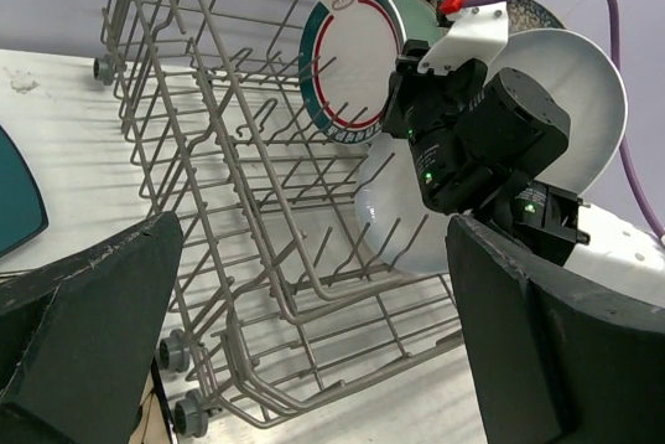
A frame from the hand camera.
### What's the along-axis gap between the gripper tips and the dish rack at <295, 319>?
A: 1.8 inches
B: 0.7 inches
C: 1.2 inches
C

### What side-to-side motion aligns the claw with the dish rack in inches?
left 0.6 inches

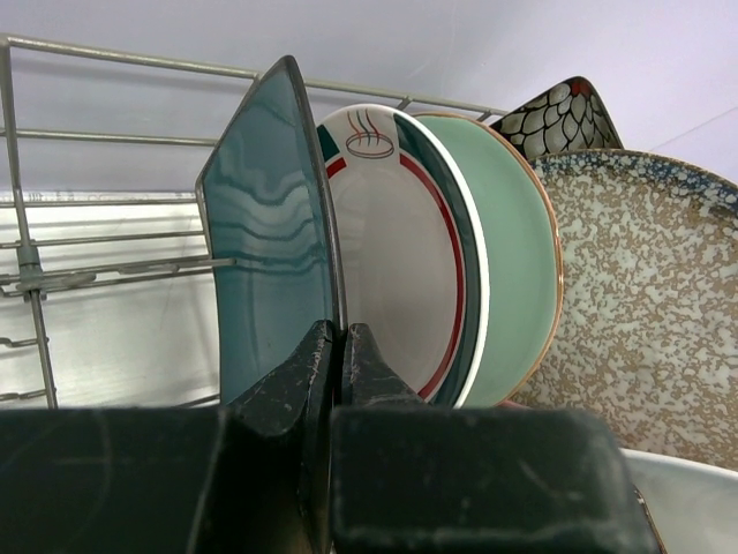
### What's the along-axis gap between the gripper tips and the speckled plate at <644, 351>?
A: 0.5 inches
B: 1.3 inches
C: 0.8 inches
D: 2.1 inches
D

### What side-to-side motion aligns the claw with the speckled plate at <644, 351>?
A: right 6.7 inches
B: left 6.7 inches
A

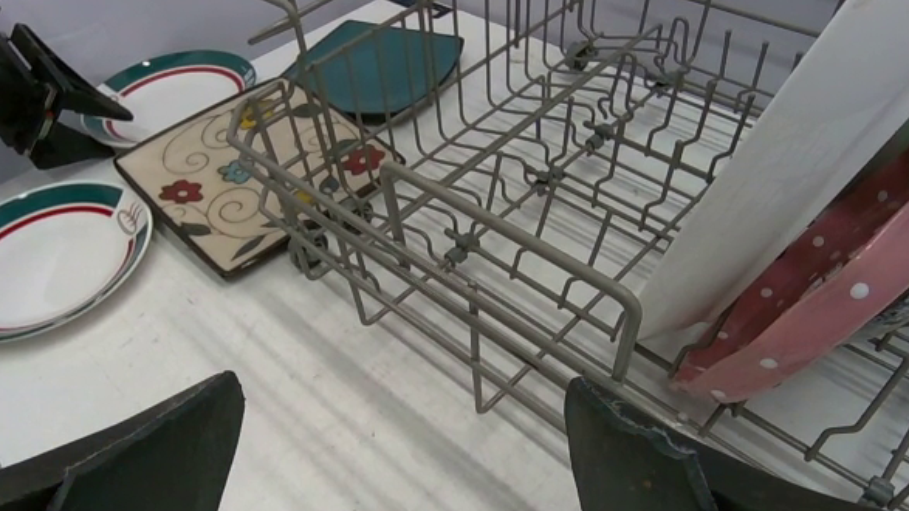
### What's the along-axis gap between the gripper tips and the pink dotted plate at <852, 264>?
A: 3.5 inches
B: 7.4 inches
A

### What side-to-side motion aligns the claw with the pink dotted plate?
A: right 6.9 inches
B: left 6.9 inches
A

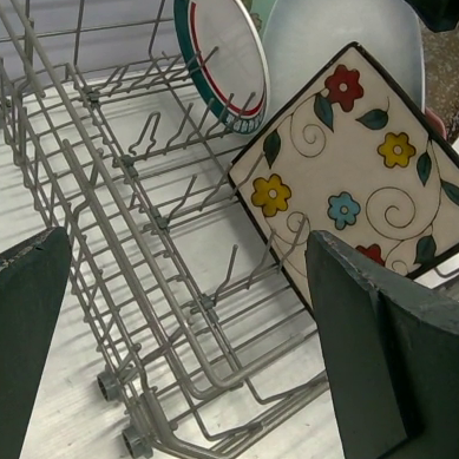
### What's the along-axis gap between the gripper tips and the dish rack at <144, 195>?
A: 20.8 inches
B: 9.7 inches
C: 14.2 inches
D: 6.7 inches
B

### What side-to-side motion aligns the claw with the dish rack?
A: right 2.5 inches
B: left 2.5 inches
B

